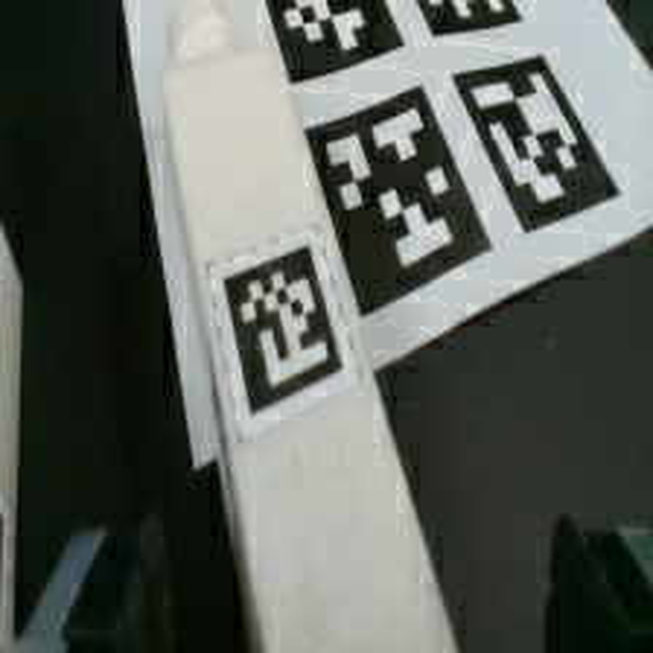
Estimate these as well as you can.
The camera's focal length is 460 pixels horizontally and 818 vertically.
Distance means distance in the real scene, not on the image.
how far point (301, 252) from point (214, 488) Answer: 4.0 centimeters
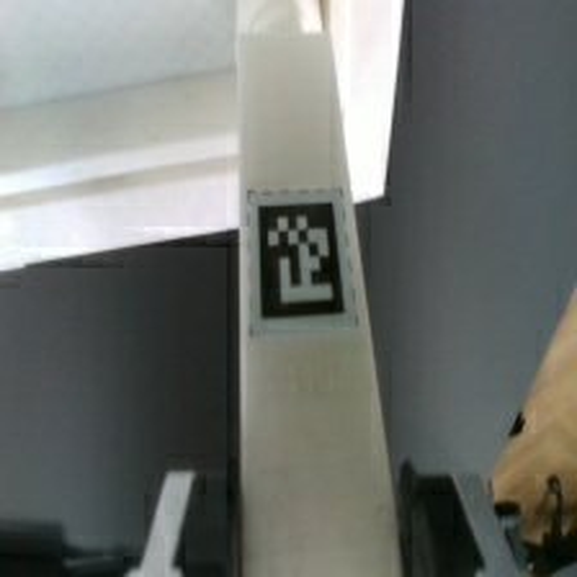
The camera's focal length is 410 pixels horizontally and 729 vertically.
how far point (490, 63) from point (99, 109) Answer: 18.6 centimeters
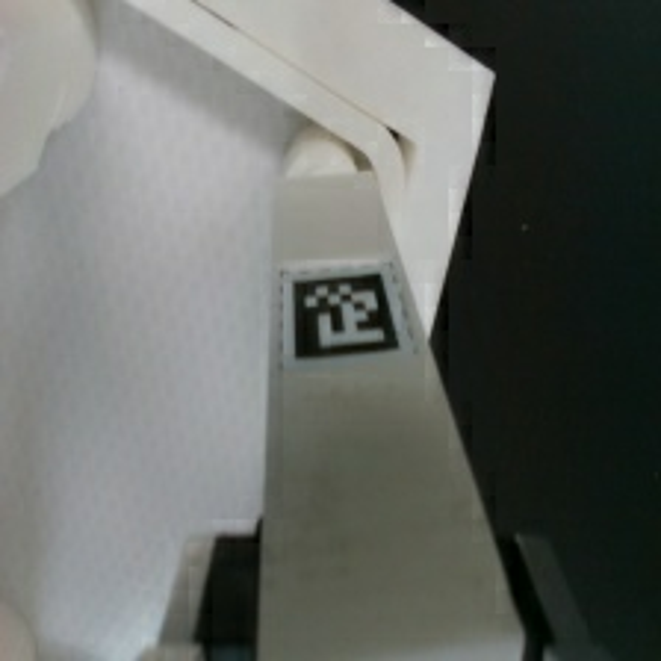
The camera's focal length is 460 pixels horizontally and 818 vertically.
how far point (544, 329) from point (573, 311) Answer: 1.4 centimeters
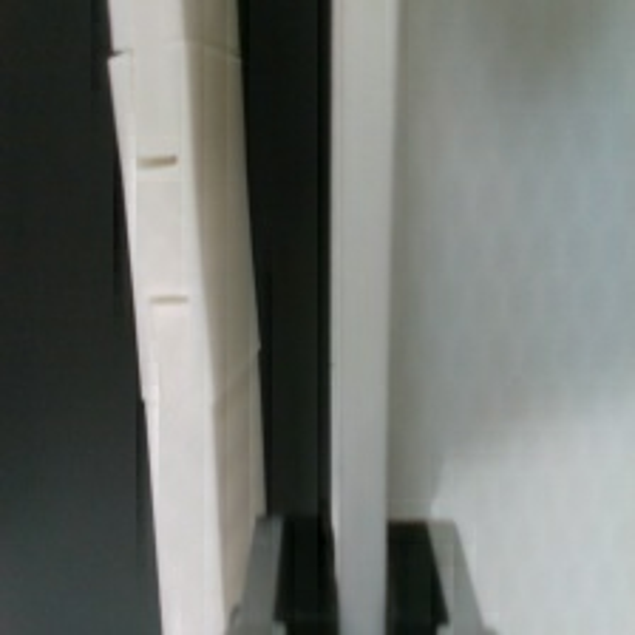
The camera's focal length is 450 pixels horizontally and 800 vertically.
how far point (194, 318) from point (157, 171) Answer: 2.3 centimeters
